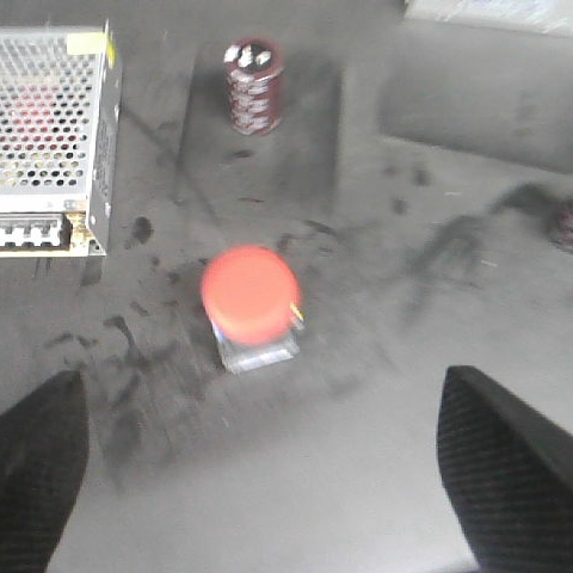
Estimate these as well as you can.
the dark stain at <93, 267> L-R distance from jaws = left: 3.6 in
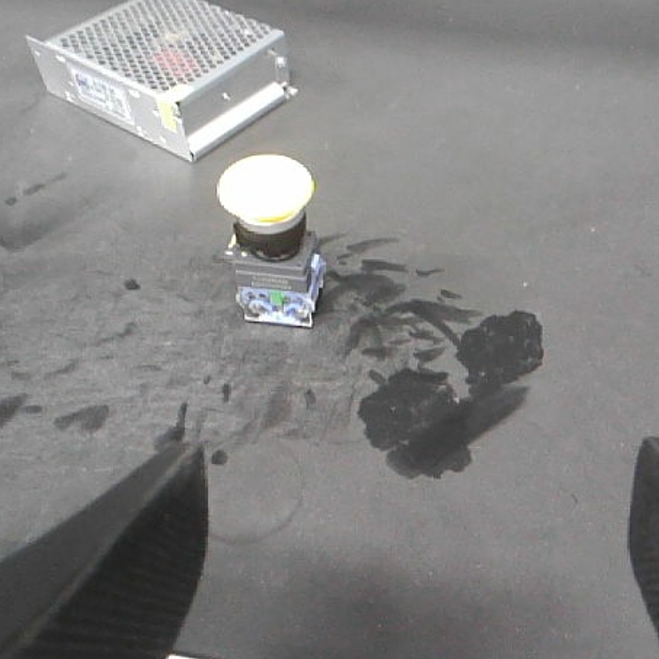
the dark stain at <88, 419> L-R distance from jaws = left: 5.5 in
